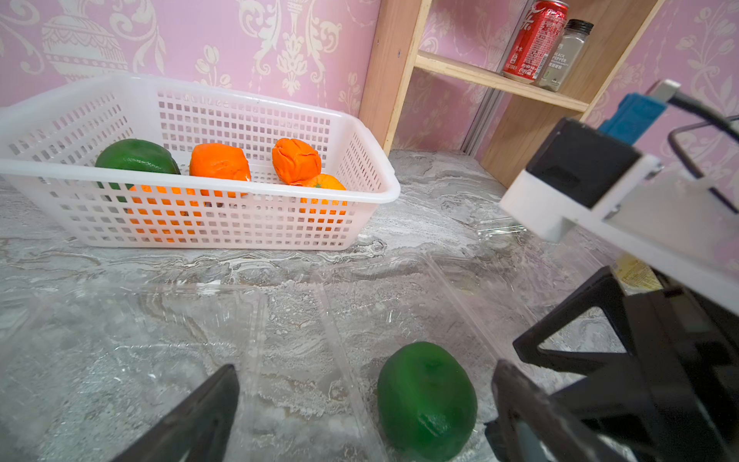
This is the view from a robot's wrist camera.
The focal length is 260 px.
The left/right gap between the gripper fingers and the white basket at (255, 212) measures 11 centimeters to the left.
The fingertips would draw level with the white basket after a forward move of 17 centimeters.
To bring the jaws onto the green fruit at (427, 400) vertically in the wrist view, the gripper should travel 8 centimeters down.
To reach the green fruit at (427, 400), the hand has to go right.
